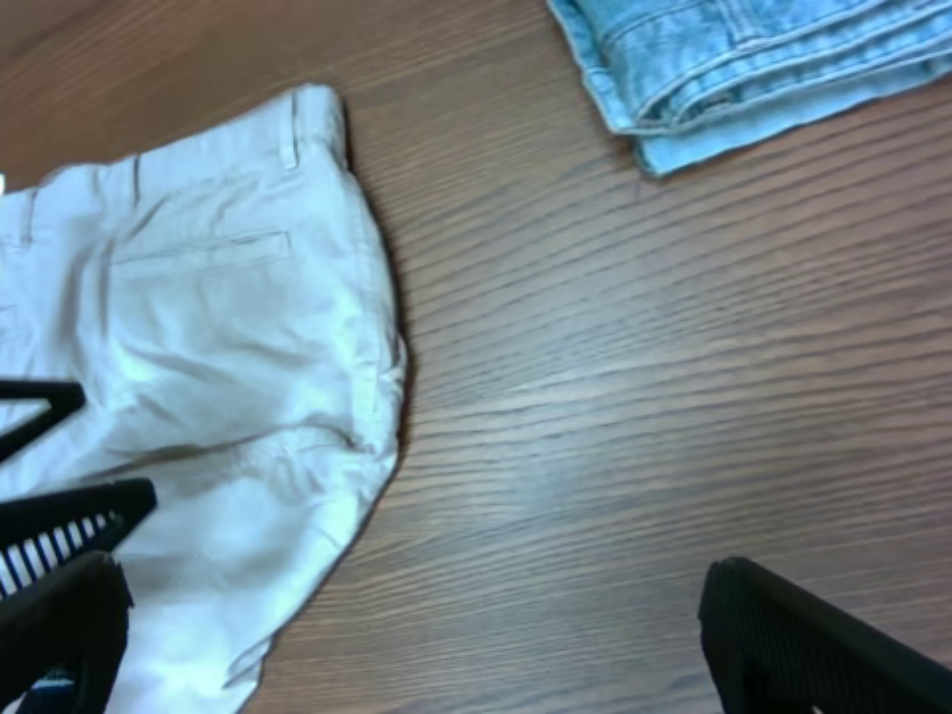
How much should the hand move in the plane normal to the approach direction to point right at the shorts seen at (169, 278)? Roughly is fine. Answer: left 7 in, down 3 in
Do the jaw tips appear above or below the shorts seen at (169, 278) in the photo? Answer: below
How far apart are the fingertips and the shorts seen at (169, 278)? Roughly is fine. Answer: 16 in
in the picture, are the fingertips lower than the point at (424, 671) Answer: no
